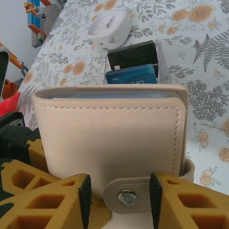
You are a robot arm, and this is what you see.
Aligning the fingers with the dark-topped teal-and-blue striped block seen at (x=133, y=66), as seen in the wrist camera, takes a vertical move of 0.4cm up.
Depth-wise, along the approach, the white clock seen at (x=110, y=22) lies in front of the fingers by 40.7cm.
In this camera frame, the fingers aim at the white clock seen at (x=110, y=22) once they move up.
